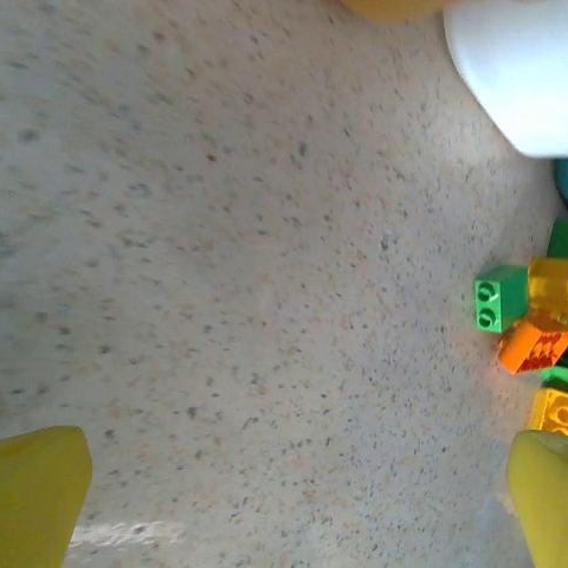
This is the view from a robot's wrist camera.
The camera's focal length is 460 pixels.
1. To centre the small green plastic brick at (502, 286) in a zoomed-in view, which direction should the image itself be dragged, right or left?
left
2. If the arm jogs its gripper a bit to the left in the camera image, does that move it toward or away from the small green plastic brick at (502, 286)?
away from
